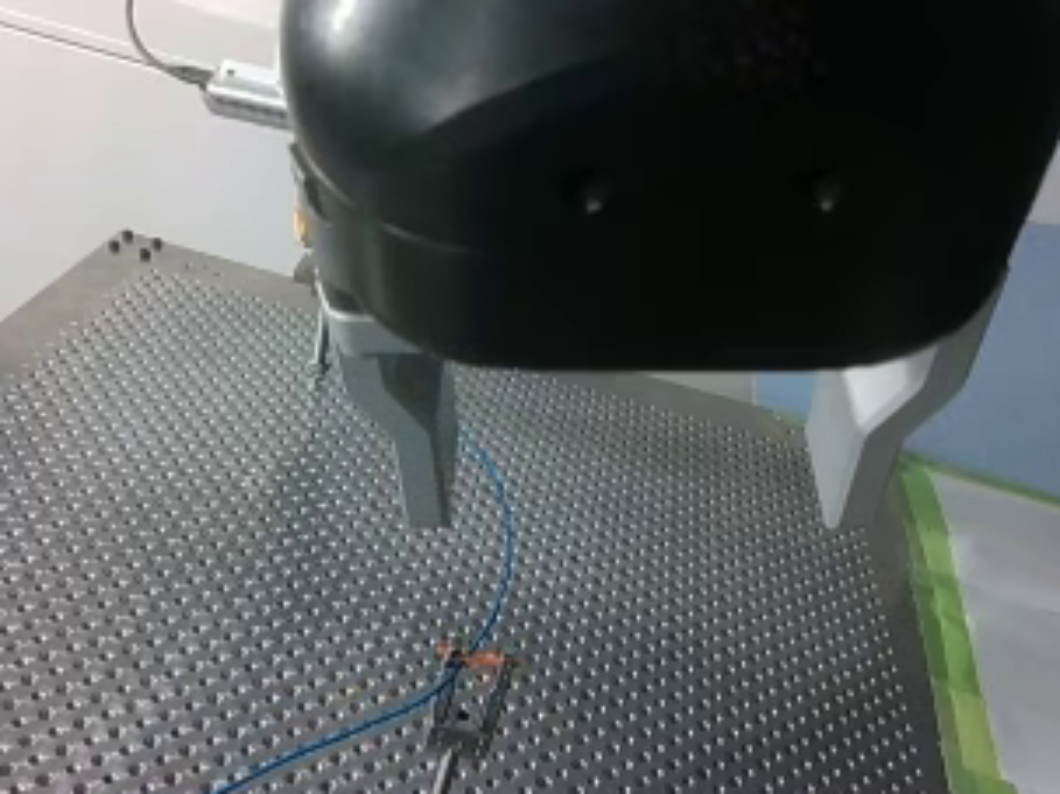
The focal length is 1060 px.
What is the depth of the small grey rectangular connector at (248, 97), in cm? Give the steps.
Real size ≈ 3.6 cm
Edges: (243, 121), (256, 66)
Apparent size = sqrt((256 - 243)^2 + (121 - 66)^2) = 57 px
Depth = focal length * real size / apparent size = 1060 * 3.6 / 57 = 66.9 cm
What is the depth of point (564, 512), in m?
0.867
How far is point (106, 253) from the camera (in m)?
1.042
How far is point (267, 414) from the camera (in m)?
0.881
